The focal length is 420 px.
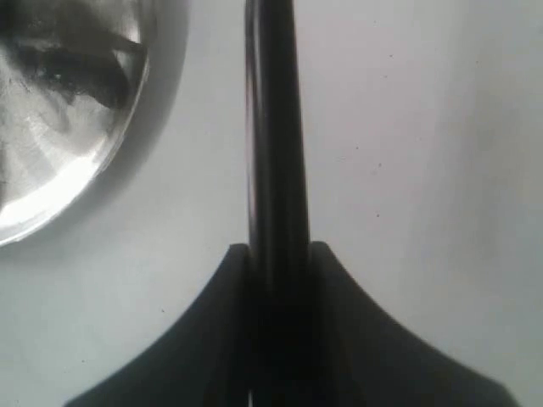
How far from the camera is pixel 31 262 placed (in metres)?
0.244

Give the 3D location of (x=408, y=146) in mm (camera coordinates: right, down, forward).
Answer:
(67, -18, 205)

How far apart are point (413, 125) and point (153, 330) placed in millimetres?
171

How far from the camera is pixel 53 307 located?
239mm

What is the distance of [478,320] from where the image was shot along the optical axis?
7.54 inches

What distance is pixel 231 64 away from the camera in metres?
0.228

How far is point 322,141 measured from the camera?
0.214m

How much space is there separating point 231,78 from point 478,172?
13.3 centimetres

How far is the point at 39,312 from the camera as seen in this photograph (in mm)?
240

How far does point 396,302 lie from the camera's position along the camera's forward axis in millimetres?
200

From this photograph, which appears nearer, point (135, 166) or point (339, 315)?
point (339, 315)

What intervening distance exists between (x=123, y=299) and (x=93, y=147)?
0.284 feet

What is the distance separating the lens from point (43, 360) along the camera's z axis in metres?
0.237

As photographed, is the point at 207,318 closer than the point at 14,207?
Yes

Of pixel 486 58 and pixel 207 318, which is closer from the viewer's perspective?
pixel 207 318

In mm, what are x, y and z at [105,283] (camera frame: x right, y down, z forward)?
(-91, 55, 233)

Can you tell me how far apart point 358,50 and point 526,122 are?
86 millimetres

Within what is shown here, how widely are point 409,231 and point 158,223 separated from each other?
0.430 ft

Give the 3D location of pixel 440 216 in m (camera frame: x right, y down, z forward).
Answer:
(0.081, 0.016, 0.199)

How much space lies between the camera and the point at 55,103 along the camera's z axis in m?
0.244

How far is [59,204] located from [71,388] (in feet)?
0.333
